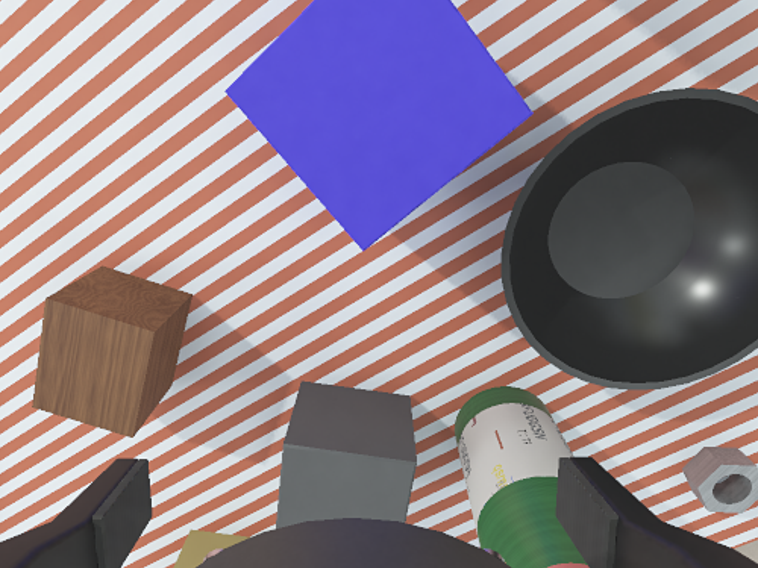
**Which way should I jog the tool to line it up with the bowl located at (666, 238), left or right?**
Going by the photo, right.

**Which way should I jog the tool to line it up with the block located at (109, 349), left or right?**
Going by the photo, left.

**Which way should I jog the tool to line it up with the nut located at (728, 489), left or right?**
Going by the photo, right.

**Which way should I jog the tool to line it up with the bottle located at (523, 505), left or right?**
Going by the photo, right.

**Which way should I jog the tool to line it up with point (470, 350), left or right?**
Going by the photo, right.

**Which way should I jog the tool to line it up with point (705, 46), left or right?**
Going by the photo, right.

